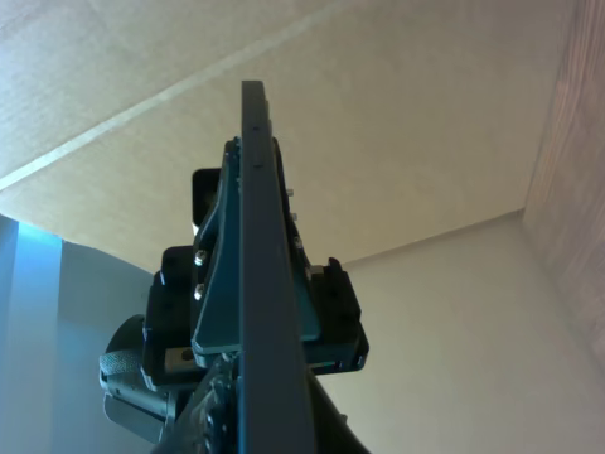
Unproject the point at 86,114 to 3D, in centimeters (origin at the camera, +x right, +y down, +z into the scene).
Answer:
(-24.6, -12.9, 44.5)

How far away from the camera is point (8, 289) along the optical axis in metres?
2.841

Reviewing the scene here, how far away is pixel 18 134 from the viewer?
451 millimetres

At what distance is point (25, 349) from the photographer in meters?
2.631

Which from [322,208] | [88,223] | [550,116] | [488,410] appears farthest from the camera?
[488,410]

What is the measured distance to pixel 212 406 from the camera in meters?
0.065

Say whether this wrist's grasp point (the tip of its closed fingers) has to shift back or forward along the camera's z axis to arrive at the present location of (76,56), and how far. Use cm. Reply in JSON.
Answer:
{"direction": "forward", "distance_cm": 28.6}

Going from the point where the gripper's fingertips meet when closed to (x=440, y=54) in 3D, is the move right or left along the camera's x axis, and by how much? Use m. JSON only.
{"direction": "right", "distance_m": 0.164}

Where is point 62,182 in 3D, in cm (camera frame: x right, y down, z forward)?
(-33.4, -6.2, 54.1)

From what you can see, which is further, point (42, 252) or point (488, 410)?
point (42, 252)

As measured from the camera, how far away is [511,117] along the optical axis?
2.005 ft

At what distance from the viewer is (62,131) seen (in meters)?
0.462

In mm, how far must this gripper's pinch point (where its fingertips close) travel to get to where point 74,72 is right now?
422

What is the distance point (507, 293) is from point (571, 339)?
145 millimetres

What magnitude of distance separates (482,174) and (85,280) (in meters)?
3.099

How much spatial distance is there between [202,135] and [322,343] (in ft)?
1.329

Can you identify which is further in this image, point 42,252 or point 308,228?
point 42,252

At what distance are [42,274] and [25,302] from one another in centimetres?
22.6

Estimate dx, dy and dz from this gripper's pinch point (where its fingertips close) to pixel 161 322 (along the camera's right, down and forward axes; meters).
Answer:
(-0.059, 0.011, 0.095)

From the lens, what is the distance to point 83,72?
399mm

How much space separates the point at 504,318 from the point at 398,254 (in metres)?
0.272

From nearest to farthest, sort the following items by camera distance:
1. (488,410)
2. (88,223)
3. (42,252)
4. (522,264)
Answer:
(88,223)
(488,410)
(522,264)
(42,252)

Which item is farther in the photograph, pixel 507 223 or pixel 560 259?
pixel 507 223

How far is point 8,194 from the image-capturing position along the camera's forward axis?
54.1 centimetres

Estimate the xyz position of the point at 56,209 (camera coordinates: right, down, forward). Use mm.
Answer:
(-377, -26, 594)

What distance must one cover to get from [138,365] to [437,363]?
0.850 m

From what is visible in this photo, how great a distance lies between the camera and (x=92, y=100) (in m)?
0.431
